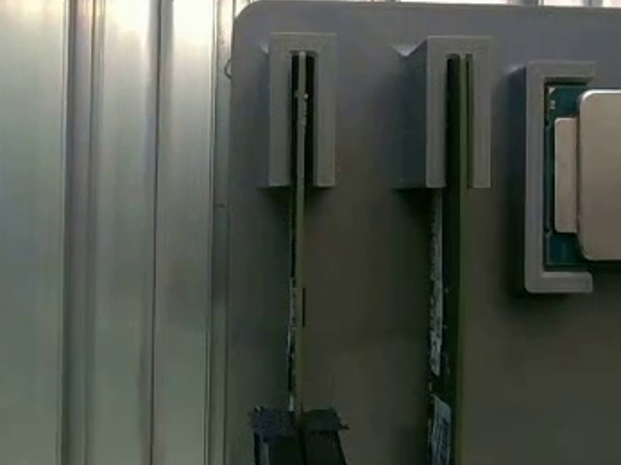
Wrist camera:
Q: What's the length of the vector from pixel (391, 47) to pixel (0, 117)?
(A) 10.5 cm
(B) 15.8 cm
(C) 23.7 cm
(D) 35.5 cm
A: (A)
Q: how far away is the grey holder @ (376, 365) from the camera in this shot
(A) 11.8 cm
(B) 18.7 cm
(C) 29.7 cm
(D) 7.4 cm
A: (B)
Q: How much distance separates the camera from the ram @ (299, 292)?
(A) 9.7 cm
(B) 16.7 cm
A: (B)
